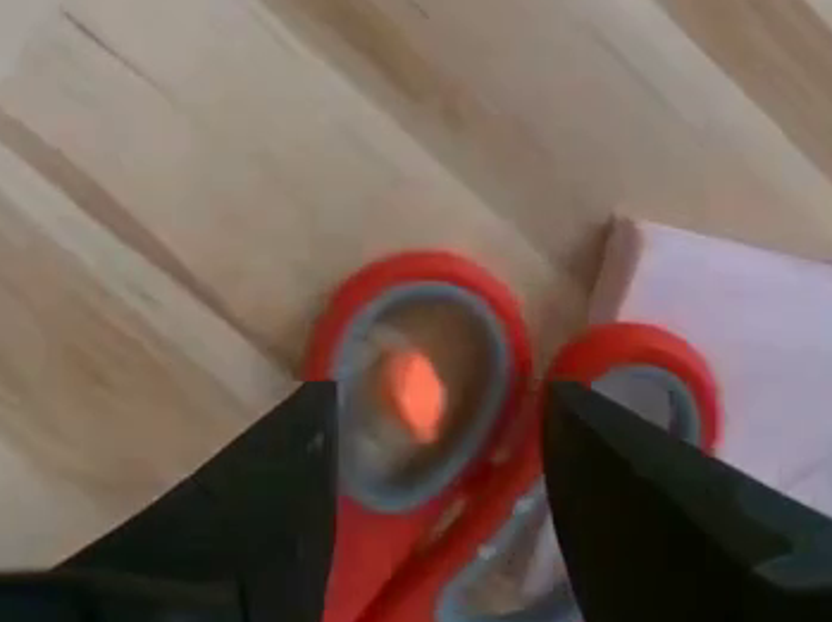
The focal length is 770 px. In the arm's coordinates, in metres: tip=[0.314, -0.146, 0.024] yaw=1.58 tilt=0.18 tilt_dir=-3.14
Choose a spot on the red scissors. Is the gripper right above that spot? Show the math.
Red scissors: pixel (427, 523)
Where the gripper would land: (438, 359)
Gap right in the picture ≈ -0.002 m
Gap up in the picture ≈ -0.029 m
Picture right, in the arm's axes = (cos(yaw), sin(yaw)) = (cos(1.58), sin(1.58)) = (-0.009, 1.000)
Picture up, in the arm's axes = (-sin(yaw), cos(yaw)) = (-1.000, -0.009)
Move = gap right × picture right + gap up × picture up = -0.002 × (-0.009, 1.000) + (-0.029) × (-1.000, -0.009) = (0.029, -0.002) m
Target = tip + move = (0.314, -0.146) + (0.029, -0.002) = (0.343, -0.148) m
Distance to move = √(0.029² + (-0.002)²) = 0.029 m
Lined up (within 0.02 m)? 0.029 ≥ 0.02, so no
